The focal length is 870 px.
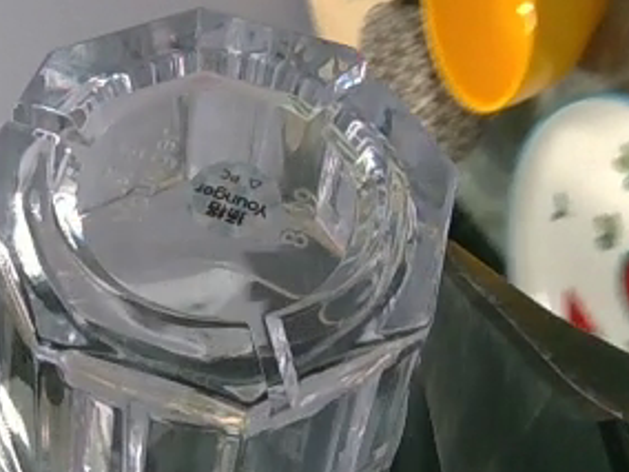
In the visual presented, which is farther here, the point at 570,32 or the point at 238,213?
the point at 570,32

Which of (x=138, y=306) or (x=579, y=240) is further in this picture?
(x=579, y=240)

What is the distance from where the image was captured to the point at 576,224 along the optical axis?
0.47 meters

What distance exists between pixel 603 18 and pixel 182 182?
352 mm

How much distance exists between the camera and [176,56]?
0.14m

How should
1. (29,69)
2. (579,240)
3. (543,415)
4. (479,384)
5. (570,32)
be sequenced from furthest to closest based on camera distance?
(29,69) > (579,240) > (570,32) > (479,384) > (543,415)

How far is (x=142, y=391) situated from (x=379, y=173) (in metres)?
0.05

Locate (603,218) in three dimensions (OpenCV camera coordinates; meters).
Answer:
(0.143, -0.010, 0.449)

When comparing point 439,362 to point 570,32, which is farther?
point 570,32

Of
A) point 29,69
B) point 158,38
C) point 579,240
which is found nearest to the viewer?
point 158,38

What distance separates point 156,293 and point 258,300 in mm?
14

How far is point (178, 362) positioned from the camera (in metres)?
0.11

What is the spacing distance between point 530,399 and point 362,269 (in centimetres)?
3.6

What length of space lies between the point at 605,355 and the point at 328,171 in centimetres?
5.0

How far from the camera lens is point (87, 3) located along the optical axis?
74.6 cm

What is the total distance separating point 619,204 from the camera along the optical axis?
0.43 meters

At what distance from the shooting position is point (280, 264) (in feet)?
0.41

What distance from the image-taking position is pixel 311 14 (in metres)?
0.82

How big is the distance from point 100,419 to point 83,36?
0.70 metres

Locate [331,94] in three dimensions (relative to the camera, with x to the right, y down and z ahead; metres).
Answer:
(0.002, -0.022, 0.135)

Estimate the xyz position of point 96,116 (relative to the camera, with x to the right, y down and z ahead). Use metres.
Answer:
(-0.033, -0.018, 0.128)

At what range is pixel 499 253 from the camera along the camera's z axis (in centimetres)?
58.2

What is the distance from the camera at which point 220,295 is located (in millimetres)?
120
